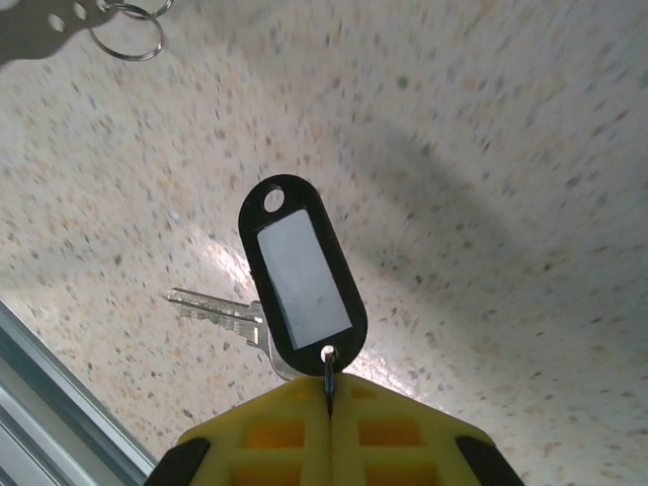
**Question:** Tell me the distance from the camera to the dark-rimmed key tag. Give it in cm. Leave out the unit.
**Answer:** 9.1

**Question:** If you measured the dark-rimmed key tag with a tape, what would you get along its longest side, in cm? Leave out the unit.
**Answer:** 4.8

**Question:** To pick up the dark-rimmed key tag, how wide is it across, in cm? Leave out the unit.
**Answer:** 2.2

